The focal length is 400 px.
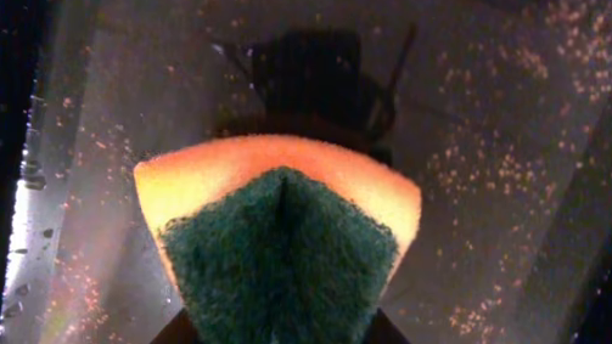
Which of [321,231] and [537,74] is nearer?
[321,231]

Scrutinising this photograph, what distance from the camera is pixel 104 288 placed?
4.77 inches

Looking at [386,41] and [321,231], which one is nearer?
[321,231]

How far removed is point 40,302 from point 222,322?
0.284ft

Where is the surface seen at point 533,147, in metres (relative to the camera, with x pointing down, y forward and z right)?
(-0.007, 0.113, 0.063)

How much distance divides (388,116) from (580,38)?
5.3 centimetres

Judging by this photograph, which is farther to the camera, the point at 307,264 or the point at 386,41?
the point at 386,41

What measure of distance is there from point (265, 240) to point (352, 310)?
2.2cm

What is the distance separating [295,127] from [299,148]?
0.023 m

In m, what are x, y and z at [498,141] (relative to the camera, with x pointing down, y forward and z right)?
(-0.009, 0.112, 0.053)

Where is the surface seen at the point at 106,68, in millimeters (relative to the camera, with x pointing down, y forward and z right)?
(-29, 104, -55)

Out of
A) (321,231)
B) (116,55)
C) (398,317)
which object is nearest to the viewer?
(321,231)

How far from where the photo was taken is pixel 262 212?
3.22 inches

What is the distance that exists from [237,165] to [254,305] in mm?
29

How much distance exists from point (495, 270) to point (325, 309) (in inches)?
2.75

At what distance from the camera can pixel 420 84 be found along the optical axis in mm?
108

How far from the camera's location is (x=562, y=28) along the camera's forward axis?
0.105 meters

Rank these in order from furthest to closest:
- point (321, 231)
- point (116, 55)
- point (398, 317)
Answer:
point (398, 317)
point (116, 55)
point (321, 231)

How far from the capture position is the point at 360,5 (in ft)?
0.335

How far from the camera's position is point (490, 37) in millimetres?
105

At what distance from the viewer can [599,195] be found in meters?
0.117

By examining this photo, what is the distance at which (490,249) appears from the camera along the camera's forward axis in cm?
12.0

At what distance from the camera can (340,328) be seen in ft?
0.243
